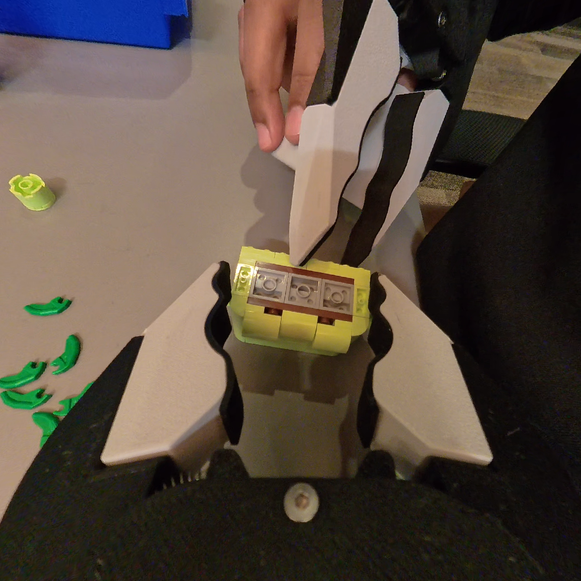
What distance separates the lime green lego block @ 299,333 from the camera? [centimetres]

13.2 cm

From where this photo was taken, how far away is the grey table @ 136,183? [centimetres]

20.2 cm

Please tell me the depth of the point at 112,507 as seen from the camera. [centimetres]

5.4 cm

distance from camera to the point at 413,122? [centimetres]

13.9 cm

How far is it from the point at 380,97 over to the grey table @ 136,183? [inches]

6.3 in

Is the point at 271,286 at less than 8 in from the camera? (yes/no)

yes

